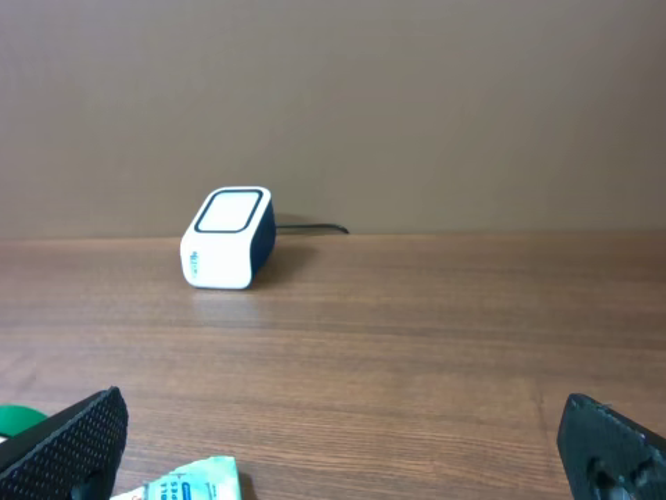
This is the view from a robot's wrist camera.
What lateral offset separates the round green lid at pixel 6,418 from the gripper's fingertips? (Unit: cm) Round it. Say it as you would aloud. left: twenty-one centimetres
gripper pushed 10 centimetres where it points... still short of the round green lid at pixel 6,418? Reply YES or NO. YES
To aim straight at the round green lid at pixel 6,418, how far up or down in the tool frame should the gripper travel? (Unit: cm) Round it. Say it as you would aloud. down: fourteen centimetres
